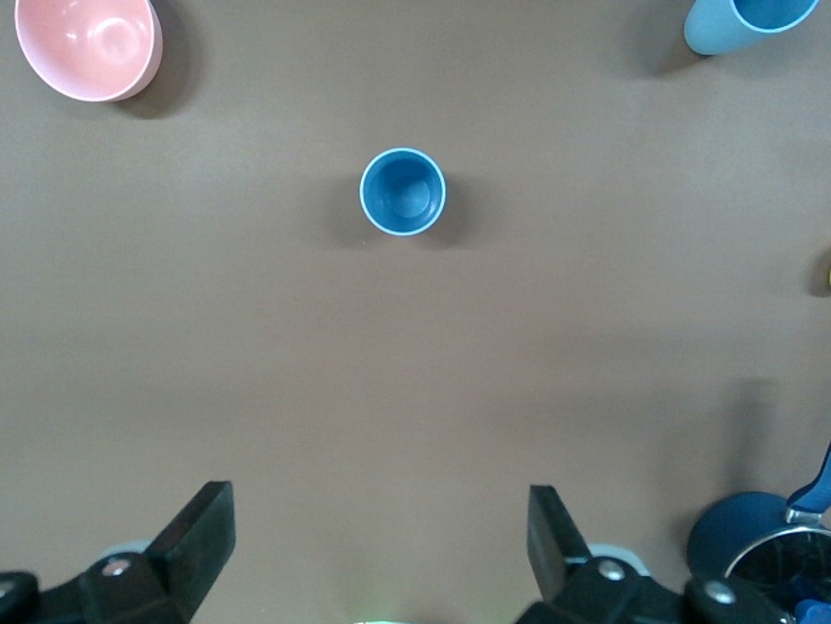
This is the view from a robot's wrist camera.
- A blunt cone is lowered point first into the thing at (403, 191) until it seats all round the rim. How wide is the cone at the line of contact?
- ~72 mm
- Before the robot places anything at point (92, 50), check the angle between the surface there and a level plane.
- ~12°
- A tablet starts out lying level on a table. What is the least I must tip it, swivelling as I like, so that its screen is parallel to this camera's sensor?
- ~12°
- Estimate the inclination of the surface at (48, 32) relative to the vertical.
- ~35°
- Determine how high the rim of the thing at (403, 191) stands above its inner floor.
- ~102 mm
